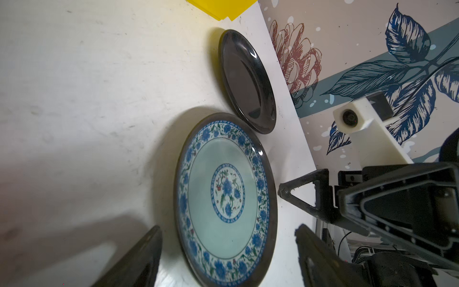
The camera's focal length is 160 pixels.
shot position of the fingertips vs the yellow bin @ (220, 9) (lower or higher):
lower
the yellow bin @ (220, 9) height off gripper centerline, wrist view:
up by 0.138 m
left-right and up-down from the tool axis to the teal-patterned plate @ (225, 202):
left by 0.003 m, down by 0.036 m
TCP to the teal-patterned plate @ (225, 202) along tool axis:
0.055 m
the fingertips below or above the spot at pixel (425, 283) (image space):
above
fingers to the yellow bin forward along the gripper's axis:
0.209 m
